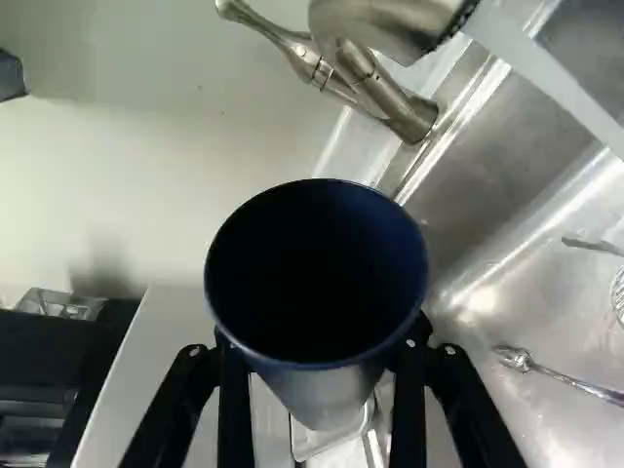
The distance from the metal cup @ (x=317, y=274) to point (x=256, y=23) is 0.243 meters.
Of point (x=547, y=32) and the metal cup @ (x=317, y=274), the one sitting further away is point (x=547, y=32).
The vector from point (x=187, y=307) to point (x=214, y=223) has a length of 0.179 meters.
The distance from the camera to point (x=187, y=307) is 0.475 meters.
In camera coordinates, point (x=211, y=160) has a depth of 0.405 meters.
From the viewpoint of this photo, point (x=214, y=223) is 0.488 meters away.
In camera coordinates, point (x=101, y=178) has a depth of 0.397 meters.
